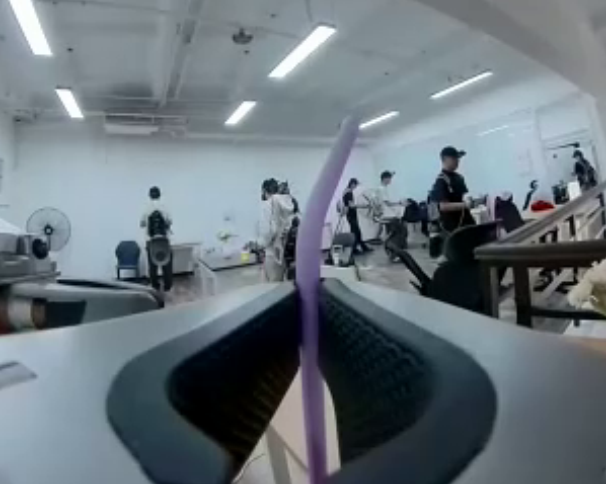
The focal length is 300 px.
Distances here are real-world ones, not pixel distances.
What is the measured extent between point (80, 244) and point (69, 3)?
413.7 centimetres

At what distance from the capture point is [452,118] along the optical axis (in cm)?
522.4

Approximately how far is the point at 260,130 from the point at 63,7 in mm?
3941

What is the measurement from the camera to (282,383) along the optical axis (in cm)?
10.8

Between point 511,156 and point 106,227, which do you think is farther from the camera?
point 106,227

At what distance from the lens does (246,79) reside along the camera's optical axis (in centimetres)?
483.1

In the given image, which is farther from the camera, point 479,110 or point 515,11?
point 479,110

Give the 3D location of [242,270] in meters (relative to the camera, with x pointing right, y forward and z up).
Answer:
(-0.575, 3.004, -0.280)

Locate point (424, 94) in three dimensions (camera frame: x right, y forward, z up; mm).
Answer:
(2501, 5374, 2867)

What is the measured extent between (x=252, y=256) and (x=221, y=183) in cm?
315.2

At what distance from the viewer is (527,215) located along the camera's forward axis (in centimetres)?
333.4

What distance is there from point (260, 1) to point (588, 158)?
5.817 meters

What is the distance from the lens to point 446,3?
1083mm

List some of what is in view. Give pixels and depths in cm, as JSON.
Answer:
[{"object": "straw", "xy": [311, 266], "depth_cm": 10.9}]

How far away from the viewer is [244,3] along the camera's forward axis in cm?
271.1

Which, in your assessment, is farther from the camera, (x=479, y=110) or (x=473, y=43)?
(x=479, y=110)

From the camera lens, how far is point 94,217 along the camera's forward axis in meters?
5.079

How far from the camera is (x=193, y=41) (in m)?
3.269
